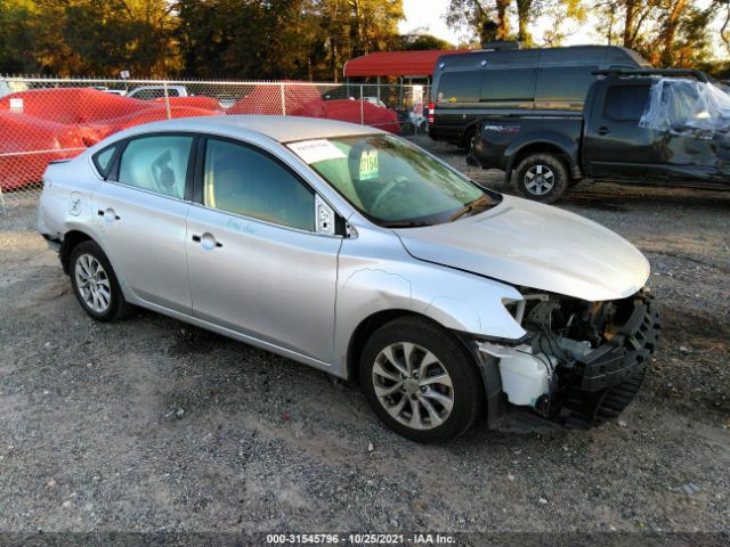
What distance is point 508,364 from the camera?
2576mm

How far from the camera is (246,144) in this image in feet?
11.1

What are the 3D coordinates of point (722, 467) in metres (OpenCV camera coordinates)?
(1.76, 0.96, 2.75)

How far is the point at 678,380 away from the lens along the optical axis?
3.51 meters

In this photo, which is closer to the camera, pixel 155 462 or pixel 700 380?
pixel 155 462

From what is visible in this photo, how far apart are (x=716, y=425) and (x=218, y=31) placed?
157 ft

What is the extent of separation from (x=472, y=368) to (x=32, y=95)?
1204cm

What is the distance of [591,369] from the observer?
2.56 meters

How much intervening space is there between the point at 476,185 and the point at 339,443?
2122mm

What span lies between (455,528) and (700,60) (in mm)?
29799

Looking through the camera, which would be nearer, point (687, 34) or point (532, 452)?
point (532, 452)

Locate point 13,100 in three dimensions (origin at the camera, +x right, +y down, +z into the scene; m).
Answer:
(-6.85, -3.37, 10.87)

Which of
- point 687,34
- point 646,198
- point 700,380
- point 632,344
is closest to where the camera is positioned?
point 632,344

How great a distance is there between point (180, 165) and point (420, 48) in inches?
1842

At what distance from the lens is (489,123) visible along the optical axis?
28.6 ft

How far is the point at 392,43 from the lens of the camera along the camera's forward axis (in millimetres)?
44719

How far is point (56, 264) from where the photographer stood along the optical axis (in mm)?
5984

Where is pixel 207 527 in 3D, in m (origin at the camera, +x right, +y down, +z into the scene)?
(-0.69, 1.10, 2.42)

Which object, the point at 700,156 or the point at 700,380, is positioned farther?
the point at 700,156

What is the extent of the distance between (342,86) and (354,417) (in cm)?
1329

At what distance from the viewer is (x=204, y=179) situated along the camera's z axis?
11.5 ft

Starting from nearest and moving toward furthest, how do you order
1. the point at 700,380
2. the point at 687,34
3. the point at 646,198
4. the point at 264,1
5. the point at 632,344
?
the point at 632,344 → the point at 700,380 → the point at 646,198 → the point at 687,34 → the point at 264,1

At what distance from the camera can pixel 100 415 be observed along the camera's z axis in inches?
128
